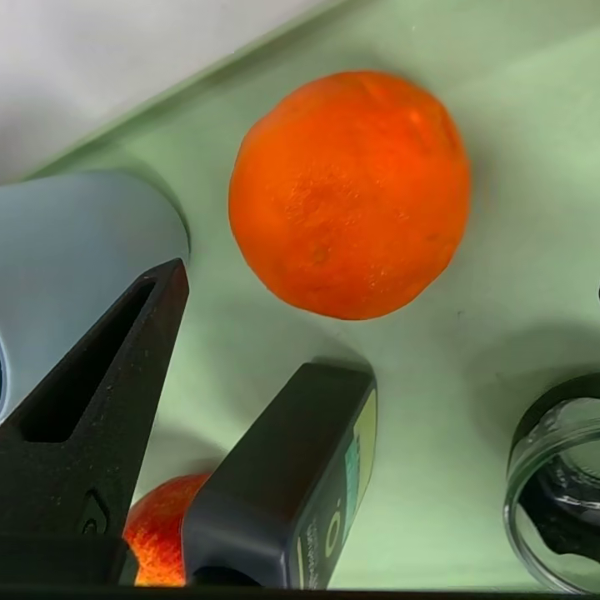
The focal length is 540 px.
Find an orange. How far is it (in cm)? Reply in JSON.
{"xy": [350, 182], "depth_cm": 14.2}
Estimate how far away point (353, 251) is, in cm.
14.7
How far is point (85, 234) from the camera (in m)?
0.185
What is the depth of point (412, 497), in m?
0.257
